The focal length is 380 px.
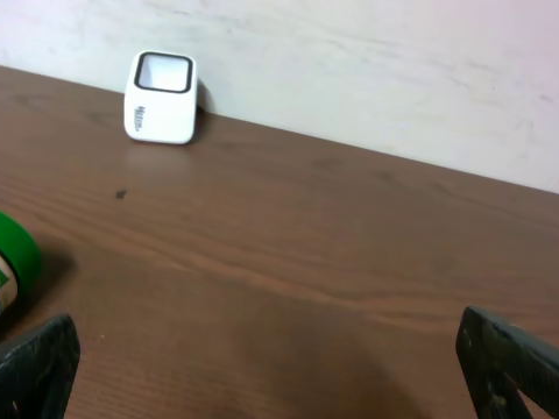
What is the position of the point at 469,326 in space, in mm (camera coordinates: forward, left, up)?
(92, -46, -28)

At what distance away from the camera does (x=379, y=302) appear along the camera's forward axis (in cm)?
32.7

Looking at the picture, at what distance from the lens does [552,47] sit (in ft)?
1.577

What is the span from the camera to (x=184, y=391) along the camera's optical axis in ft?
0.758

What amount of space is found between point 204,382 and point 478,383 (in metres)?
0.190

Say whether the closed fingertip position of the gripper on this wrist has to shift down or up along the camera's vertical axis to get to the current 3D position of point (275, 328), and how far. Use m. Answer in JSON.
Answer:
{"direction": "down", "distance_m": 0.055}

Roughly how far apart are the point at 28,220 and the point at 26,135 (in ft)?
0.576

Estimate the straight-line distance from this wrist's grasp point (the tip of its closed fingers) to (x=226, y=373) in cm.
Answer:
17.1

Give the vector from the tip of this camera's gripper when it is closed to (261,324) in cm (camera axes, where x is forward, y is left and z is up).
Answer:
(19.0, 0.9, -5.2)

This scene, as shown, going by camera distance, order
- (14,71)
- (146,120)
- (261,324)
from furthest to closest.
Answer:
(14,71) > (146,120) > (261,324)

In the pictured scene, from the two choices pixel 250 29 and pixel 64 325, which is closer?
pixel 64 325

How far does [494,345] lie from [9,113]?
1.923 feet

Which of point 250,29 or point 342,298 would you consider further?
point 250,29

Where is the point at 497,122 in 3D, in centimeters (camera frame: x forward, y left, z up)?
(53.9, -30.4, 12.1)

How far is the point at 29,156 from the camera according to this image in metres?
0.407

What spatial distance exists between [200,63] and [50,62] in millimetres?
259

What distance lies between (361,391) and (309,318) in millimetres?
65

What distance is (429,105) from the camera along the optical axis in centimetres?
54.0

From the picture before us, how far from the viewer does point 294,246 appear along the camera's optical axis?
366mm

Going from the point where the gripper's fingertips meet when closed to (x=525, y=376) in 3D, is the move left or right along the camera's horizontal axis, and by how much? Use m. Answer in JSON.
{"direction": "right", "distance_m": 0.052}

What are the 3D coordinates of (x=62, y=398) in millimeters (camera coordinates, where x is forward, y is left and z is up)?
(85, 51, -44)

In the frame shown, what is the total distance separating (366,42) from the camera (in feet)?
1.670

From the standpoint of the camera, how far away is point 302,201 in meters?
0.433

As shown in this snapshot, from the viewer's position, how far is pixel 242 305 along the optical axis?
0.295m

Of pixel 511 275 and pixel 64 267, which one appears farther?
pixel 511 275

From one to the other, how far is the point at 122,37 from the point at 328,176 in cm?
37.5

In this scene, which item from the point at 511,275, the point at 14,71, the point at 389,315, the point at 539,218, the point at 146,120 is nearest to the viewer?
the point at 389,315
